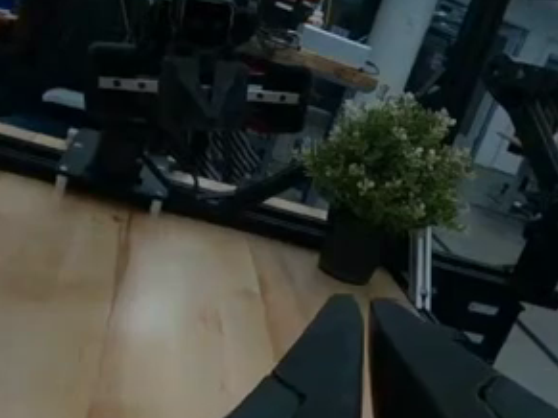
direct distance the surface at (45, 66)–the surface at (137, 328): 1472 millimetres
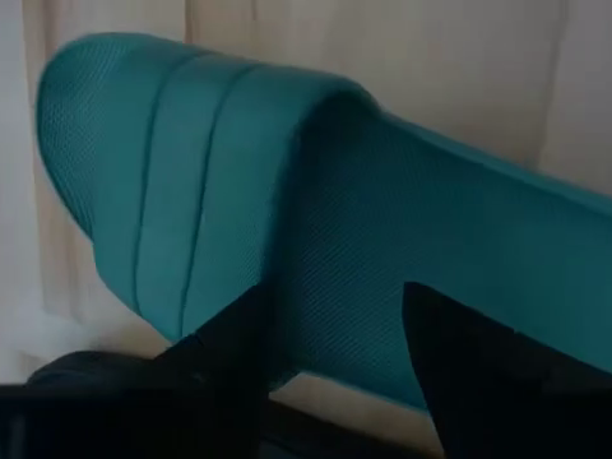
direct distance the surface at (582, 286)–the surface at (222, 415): 109 millimetres
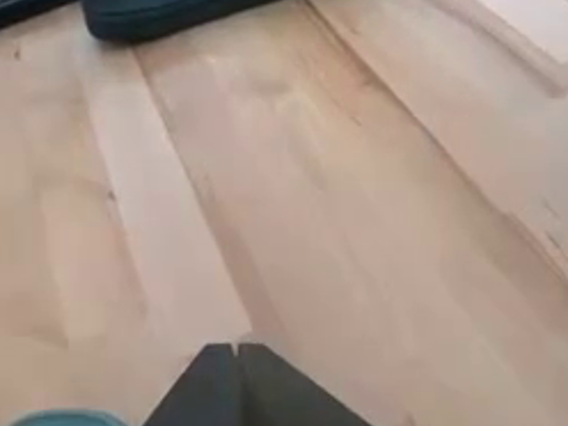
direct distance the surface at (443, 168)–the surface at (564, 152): 62 millimetres
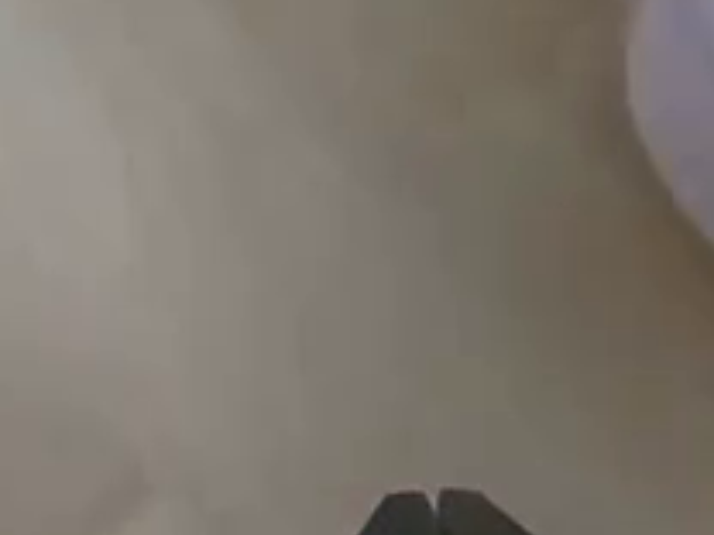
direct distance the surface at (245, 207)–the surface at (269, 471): 39 millimetres
